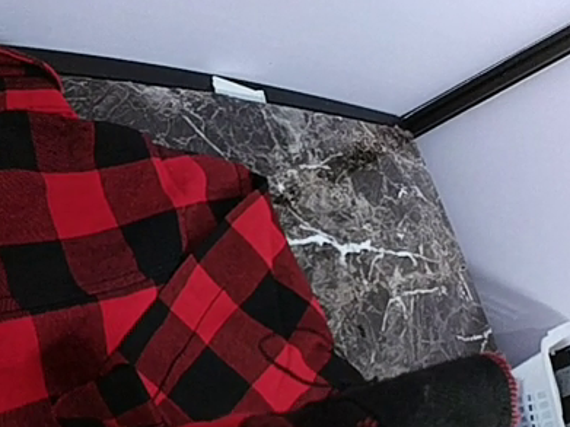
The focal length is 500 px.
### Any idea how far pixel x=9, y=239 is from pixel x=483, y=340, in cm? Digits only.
55.6

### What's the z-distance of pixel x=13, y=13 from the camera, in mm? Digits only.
266

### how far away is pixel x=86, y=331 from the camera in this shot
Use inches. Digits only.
9.0

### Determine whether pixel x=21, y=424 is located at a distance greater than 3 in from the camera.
Yes

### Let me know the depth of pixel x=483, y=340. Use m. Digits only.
0.588

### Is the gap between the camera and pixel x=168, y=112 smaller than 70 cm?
Yes

